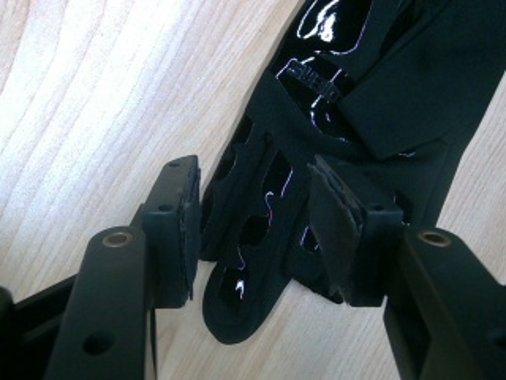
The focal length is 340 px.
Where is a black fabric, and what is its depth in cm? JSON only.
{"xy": [370, 98], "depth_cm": 14.6}
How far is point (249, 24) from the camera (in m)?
0.162
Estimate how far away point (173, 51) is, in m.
0.158
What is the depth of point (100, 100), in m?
0.153
